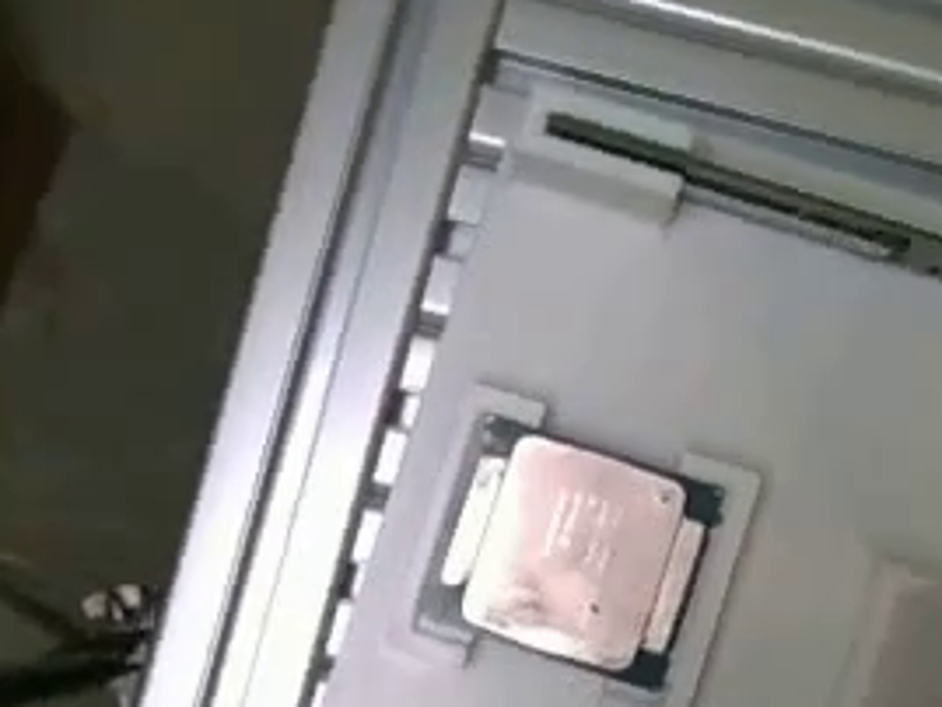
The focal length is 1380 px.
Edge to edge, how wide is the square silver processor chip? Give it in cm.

The span of the square silver processor chip from edge to edge is 4.9 centimetres.

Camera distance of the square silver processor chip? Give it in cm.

The camera is separated from the square silver processor chip by 28.4 centimetres.

